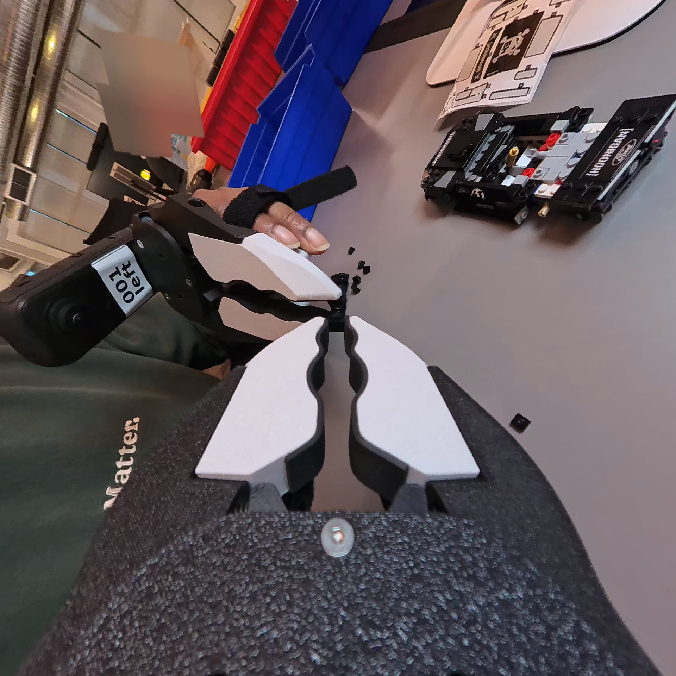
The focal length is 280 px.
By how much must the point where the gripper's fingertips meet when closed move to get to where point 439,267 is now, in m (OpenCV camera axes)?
(0.092, -0.056, 0.114)

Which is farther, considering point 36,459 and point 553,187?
point 36,459

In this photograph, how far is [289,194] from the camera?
222 millimetres

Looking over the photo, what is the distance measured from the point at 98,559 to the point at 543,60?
1.274ft

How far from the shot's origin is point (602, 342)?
160 millimetres

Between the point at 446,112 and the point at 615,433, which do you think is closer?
the point at 615,433

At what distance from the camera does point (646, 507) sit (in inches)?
5.19

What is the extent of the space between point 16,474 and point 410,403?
30.7cm

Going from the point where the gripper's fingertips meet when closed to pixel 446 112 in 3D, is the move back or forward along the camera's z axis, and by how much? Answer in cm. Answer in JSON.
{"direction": "forward", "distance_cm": 14.9}

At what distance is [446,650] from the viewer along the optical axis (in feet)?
0.125

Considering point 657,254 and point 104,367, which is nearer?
point 657,254

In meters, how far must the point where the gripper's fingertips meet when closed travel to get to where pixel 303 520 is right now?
0.102

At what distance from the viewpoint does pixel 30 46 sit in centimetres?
360.4

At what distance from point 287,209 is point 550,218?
0.600ft

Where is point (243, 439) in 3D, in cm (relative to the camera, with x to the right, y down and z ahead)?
(-2.4, 2.5, 7.1)

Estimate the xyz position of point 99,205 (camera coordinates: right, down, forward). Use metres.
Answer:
(-4.203, -2.332, 4.990)

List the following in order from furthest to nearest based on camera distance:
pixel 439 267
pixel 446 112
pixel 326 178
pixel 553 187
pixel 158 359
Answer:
pixel 158 359 > pixel 446 112 > pixel 439 267 > pixel 326 178 > pixel 553 187

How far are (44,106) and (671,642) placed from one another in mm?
7037

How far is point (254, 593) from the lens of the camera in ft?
0.141

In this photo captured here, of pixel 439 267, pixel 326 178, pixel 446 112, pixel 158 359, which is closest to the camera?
pixel 326 178

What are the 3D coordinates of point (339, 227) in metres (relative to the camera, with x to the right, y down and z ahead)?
(0.002, -0.157, 0.404)

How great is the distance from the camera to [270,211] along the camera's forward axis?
0.553ft

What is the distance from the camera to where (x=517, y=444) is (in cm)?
7.0

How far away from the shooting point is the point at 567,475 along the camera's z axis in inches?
6.09

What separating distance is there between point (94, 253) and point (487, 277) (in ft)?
0.884

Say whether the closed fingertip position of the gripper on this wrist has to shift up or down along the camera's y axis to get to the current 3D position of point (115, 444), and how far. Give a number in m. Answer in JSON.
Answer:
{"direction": "down", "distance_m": 0.106}
